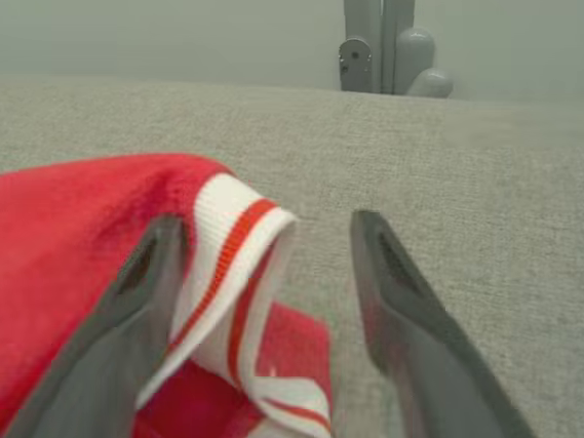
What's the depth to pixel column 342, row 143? About 24.1 centimeters
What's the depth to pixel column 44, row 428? About 6.3 centimeters
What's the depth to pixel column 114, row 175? About 11.1 centimeters
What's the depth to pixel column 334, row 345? About 16.3 centimeters
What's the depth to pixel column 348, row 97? About 29.3 centimeters
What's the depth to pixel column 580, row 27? About 47.2 centimeters
